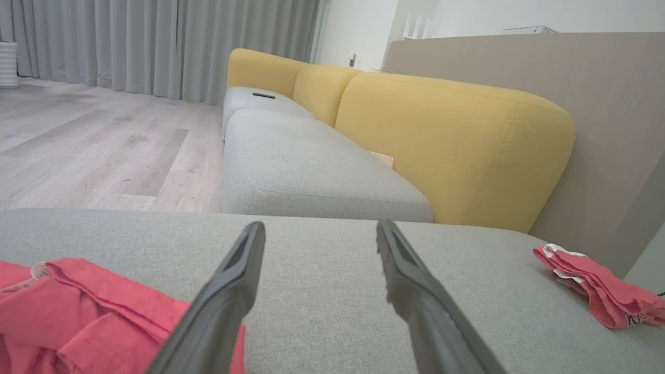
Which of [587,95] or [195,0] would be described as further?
[195,0]

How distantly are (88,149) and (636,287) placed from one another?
6.709ft

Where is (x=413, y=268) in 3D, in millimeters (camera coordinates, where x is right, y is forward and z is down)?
(23, 80, 23)

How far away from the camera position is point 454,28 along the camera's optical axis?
5.737 feet

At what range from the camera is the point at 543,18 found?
49.49 inches

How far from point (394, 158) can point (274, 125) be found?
0.493 metres

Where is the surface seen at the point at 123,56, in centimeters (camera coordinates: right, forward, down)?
(-224.1, 299.9, -141.0)

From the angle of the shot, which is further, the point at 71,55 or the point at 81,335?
the point at 71,55

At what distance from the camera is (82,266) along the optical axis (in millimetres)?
197

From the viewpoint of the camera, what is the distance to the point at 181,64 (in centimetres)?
321.9

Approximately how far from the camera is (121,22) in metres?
2.892

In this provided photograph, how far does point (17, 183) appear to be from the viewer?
1001mm

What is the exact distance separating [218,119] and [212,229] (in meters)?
2.605

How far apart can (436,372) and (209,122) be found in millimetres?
2815

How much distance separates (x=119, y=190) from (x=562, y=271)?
1.420m

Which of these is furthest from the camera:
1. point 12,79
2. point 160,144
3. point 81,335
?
point 12,79

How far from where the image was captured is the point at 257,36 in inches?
132.75

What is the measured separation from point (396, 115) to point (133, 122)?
1927 millimetres

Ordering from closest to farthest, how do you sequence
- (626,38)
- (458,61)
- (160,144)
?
(626,38) < (458,61) < (160,144)

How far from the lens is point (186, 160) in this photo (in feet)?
5.260

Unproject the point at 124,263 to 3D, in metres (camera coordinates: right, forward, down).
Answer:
(-0.218, 0.283, 0.080)

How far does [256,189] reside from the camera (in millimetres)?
665

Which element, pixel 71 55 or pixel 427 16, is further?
pixel 71 55
